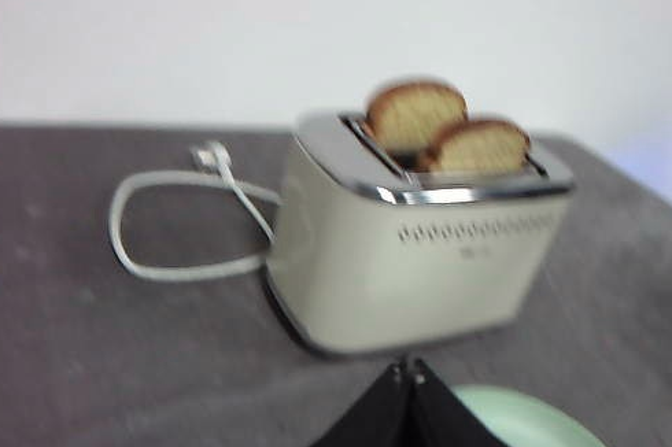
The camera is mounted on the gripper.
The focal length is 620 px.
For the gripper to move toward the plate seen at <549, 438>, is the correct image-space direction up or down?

down

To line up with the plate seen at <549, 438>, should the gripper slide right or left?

right

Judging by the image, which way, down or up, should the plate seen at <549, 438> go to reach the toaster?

up

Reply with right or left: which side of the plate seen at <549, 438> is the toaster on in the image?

left

